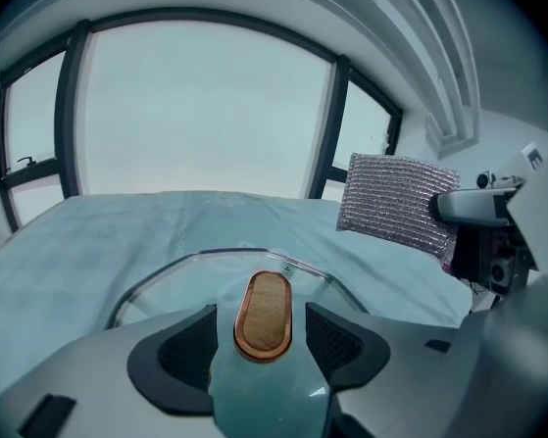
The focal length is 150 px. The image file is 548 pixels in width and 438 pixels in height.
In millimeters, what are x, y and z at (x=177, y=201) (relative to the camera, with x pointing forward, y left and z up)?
(423, 307, 61)

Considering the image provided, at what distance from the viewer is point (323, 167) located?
40.76 inches

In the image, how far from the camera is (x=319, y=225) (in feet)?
1.45

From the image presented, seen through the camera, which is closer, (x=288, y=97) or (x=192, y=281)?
(x=192, y=281)

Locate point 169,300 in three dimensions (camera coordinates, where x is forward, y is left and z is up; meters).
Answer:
(0.139, 0.126, -0.097)

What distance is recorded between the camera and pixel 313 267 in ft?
0.84

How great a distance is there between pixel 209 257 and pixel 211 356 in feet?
0.58

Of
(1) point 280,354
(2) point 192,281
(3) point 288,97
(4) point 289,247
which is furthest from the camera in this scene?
(3) point 288,97

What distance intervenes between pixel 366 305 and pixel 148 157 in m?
1.10

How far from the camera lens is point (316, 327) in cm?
7.0

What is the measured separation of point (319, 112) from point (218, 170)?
812 millimetres

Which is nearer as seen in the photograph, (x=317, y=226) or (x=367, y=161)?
(x=367, y=161)

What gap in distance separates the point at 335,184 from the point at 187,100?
1.21m

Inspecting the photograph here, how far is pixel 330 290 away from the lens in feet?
0.69

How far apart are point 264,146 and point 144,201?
0.75m

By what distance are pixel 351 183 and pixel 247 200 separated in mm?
421

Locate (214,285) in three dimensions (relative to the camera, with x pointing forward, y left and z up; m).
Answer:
(0.178, 0.080, -0.089)

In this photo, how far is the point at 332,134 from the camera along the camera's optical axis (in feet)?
3.12

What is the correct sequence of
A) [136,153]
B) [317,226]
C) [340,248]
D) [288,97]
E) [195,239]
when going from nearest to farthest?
[195,239]
[340,248]
[317,226]
[136,153]
[288,97]

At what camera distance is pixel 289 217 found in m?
0.46

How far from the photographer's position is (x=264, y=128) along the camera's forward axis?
855 millimetres

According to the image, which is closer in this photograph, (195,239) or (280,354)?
(280,354)

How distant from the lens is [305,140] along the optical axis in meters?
0.99
